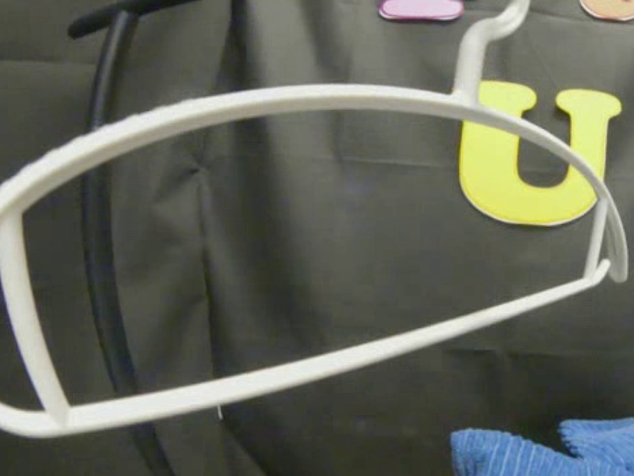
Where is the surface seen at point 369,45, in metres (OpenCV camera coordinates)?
(0.077, -0.461, 0.841)

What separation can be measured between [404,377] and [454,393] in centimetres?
5.4

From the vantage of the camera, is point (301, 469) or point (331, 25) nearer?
point (301, 469)

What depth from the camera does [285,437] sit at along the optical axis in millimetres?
460

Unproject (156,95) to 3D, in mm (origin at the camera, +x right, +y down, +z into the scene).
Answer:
(-346, -309, 788)

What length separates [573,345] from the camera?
0.360m

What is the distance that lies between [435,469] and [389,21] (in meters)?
0.925

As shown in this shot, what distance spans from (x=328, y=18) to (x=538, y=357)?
865 millimetres

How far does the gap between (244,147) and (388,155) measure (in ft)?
0.867

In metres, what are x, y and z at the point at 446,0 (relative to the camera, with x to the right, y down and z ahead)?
(0.223, -0.586, 0.781)

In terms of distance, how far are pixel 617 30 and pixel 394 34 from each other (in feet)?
1.511

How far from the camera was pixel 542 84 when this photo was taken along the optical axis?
0.675 metres

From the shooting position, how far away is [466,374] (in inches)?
15.18

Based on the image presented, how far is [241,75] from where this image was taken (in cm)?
88.0

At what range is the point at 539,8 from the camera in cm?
68.7

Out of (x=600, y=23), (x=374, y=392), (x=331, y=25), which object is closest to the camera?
(x=374, y=392)

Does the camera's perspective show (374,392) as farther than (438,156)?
No

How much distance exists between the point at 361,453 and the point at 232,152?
23.13 inches

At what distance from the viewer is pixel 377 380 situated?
417mm

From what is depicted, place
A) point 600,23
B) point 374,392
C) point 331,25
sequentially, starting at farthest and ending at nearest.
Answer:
point 331,25
point 600,23
point 374,392

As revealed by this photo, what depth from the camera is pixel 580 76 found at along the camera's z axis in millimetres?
650

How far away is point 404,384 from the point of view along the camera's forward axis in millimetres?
407
